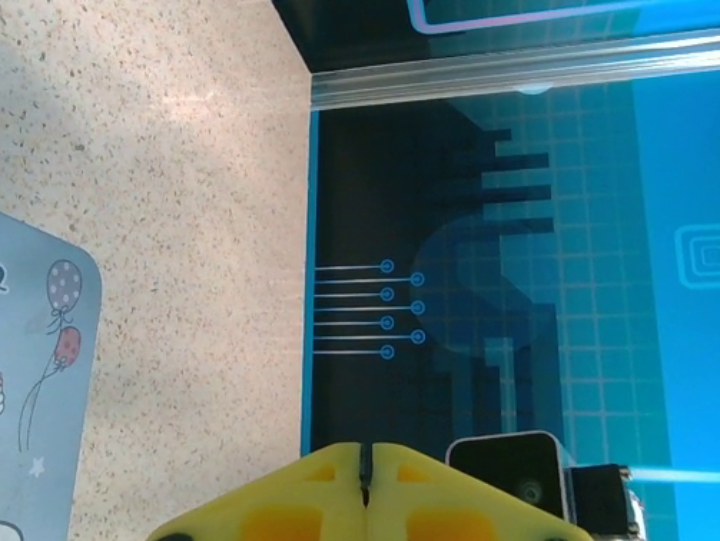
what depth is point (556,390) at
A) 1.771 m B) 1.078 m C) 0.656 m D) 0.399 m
C

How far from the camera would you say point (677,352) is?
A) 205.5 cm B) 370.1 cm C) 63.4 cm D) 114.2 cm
C

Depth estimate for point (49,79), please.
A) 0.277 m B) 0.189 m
A

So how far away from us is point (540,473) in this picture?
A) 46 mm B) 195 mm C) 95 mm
B

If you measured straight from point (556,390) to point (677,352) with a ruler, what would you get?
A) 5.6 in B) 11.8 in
A

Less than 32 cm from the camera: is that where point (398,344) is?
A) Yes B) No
B

